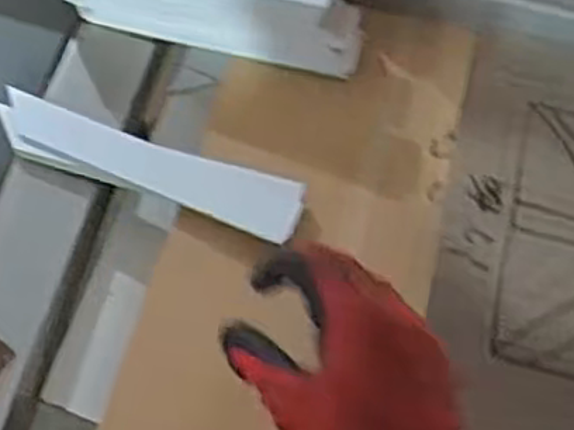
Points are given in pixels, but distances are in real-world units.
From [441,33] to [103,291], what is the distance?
1.089 ft

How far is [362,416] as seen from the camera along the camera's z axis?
456mm

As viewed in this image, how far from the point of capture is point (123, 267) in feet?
2.286

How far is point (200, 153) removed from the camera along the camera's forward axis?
708mm

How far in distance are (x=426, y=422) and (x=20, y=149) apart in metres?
0.390

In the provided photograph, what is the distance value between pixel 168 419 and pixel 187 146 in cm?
21.2

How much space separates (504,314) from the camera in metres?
0.663

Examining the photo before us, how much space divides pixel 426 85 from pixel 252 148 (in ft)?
0.472

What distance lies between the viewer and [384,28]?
74.4 centimetres

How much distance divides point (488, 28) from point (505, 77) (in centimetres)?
4.2

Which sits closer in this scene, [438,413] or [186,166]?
[438,413]

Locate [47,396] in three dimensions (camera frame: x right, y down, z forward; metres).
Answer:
(-0.173, 0.132, 0.659)

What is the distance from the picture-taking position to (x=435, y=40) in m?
0.740

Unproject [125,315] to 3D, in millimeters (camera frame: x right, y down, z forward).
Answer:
(-120, 75, 681)

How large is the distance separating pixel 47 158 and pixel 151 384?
0.649 ft

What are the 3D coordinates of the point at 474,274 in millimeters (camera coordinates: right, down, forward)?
(124, 39, 659)

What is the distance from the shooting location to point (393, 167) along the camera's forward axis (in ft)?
2.279

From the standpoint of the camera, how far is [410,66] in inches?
29.00

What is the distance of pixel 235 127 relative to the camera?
71.8 centimetres
